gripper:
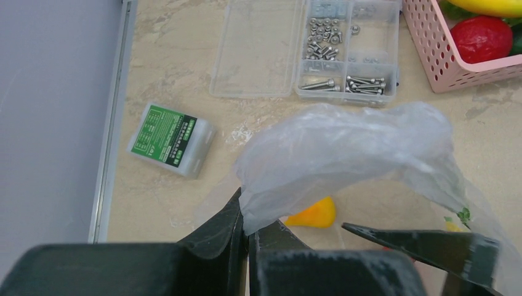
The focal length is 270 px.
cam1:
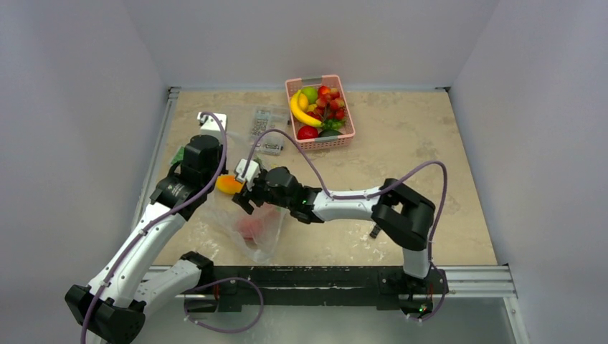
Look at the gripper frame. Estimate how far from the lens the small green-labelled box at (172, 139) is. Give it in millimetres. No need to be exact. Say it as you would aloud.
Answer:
three hundred seventy-four millimetres
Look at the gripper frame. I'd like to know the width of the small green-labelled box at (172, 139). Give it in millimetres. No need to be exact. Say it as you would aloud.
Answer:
one hundred seven millimetres
